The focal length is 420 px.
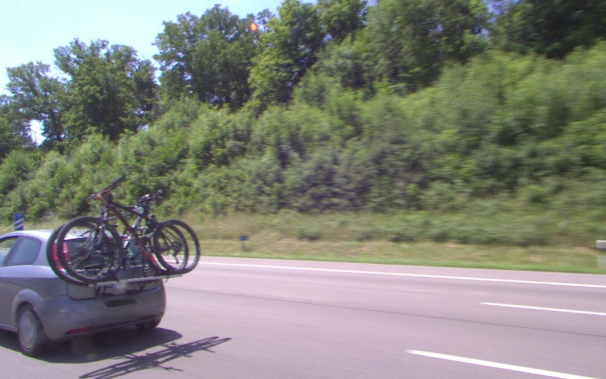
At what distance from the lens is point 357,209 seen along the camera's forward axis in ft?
76.9

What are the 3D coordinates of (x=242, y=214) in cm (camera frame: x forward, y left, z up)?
(2829, 396, -160)

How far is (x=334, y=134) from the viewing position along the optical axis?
31.1m

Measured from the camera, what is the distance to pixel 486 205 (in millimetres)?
19318

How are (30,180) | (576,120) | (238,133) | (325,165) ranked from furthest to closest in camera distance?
(30,180)
(238,133)
(325,165)
(576,120)

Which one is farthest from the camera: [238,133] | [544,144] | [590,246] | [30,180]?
[30,180]

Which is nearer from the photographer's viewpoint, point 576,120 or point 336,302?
point 336,302

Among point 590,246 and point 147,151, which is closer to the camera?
point 590,246

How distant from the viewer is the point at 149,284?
4086 mm

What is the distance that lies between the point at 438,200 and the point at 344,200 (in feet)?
17.9

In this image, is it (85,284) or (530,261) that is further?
(530,261)

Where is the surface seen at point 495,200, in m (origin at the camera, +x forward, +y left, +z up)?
(19.29, -9.06, -0.51)

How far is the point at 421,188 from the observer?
22.2 metres

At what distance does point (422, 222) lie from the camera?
19643mm

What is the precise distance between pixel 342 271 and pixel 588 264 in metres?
8.01

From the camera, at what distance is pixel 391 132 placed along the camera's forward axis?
81.1ft

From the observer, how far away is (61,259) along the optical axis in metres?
5.14

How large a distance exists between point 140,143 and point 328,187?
2391 centimetres

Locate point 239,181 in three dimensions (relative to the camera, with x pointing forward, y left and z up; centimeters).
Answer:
(3006, 440, 47)

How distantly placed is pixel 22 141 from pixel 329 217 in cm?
8139

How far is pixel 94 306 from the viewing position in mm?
4382

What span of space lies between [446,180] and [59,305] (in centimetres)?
2002

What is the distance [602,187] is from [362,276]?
11.7 m
